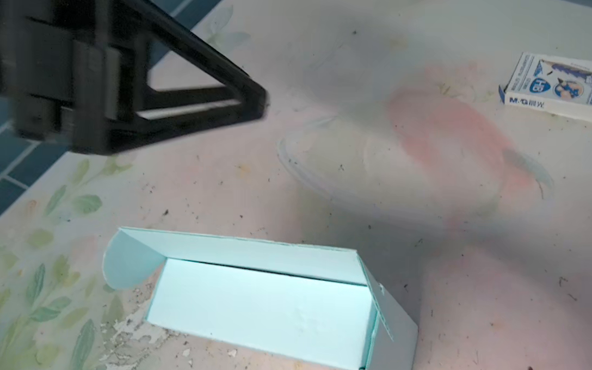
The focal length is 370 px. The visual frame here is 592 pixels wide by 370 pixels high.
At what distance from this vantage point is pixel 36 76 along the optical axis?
171mm

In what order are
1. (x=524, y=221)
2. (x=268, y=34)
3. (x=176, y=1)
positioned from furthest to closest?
1. (x=176, y=1)
2. (x=268, y=34)
3. (x=524, y=221)

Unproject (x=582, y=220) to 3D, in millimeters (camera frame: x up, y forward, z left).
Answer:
(-24, 243, -217)

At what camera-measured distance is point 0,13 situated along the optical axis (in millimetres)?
182

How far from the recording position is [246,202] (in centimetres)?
40.4

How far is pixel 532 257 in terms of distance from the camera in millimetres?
247

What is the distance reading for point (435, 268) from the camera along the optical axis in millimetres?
277

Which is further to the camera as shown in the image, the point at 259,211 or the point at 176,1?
the point at 176,1

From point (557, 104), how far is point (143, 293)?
0.428 meters

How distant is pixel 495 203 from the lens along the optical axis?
0.280m

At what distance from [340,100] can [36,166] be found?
0.509 metres

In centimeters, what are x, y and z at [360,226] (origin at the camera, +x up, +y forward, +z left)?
(-3.6, 32.8, -6.1)

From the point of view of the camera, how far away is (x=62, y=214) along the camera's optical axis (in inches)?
21.09

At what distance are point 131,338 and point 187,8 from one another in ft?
1.684

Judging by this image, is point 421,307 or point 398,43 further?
point 398,43

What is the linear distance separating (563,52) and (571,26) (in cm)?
3.2

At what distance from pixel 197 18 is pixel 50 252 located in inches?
16.42

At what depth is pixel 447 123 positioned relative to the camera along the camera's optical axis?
339 millimetres

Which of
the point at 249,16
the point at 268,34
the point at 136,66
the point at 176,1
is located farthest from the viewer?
the point at 176,1

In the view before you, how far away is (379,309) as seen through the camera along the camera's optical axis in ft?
0.585

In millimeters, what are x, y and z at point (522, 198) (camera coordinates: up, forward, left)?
(-10, 272, -185)

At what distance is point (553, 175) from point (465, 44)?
0.568ft

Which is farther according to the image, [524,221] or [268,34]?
[268,34]
